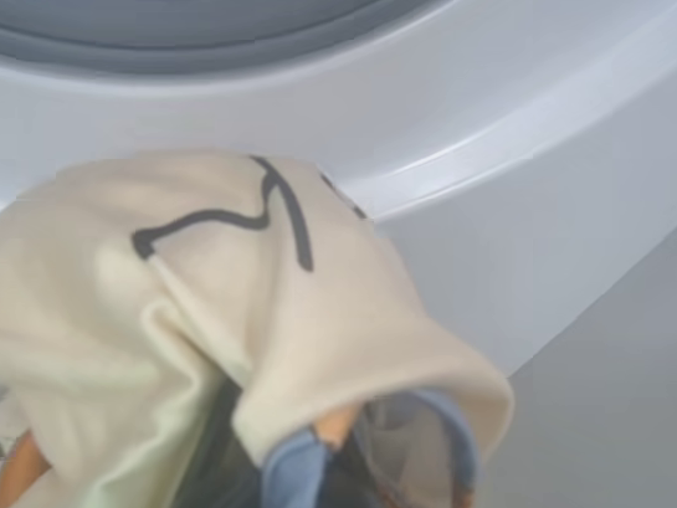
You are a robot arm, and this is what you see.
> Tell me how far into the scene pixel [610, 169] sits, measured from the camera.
10.7 inches
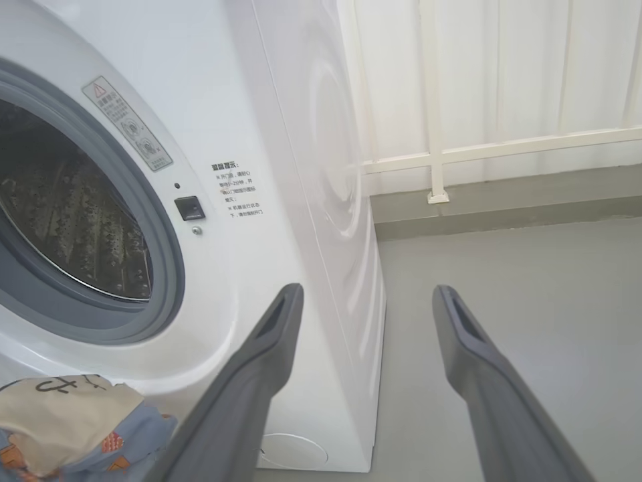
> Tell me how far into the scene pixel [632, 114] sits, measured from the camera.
32.6 inches
